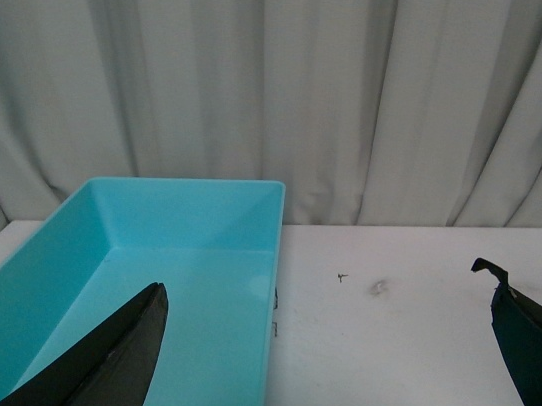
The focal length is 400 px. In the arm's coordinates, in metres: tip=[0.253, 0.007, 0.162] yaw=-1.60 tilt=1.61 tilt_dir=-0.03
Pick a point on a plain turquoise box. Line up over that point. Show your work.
Plain turquoise box: at (60, 290)
Where the gripper would land: below the picture
Gap right in the picture ~ -0.243 m
Gap up in the picture ~ 0.251 m
Picture right, in the arm's axes = (cos(yaw), sin(yaw)) = (cos(-1.60), sin(-1.60)) = (-0.029, -1.000)
Picture up, in the arm's axes = (-sin(yaw), cos(yaw)) = (1.000, -0.029)
Move = gap right * picture right + gap up * picture up = -0.243 * (-0.029, -1.000) + 0.251 * (1.000, -0.029) = (0.258, 0.236) m
Target = tip + move = (0.253, 0.007) + (0.258, 0.236) = (0.511, 0.243) m
Length of the move = sqrt(0.258**2 + 0.236**2) = 0.350 m
Lined up to begin with (within 0.02 m)? 0.350 >= 0.02, so no
